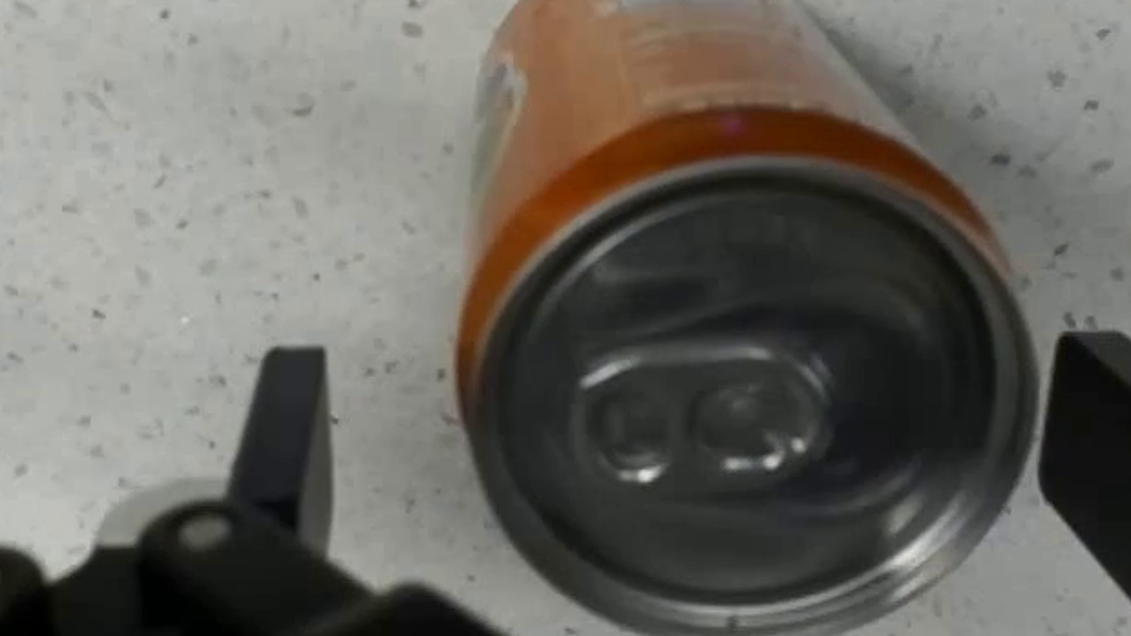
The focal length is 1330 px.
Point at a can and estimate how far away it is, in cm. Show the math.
Position in the image: (746, 373)
Edge pixels: (471, 274), (1021, 318)
Apparent size = √((1021 - 471)² + (318 - 274)²) = 552 px
True size ≈ 5.1 cm
Distance = focal length × true size / apparent size = 1330 × 5.1 / 552 = 12.3 cm
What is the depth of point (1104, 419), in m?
0.145
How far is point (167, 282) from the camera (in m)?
0.240
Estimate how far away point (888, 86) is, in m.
0.221
